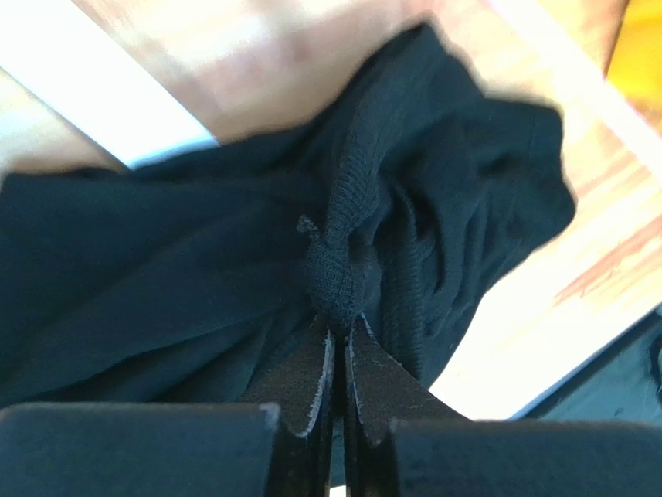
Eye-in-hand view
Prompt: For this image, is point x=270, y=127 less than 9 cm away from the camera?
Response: no

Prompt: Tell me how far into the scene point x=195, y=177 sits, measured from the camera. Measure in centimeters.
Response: About 19.4 cm.

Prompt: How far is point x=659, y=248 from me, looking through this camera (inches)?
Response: That's 13.8 in.

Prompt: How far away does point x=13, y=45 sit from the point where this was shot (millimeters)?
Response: That's 157 mm.

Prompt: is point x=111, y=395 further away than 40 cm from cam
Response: no

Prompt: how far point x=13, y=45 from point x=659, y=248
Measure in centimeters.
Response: Around 39.1 cm.

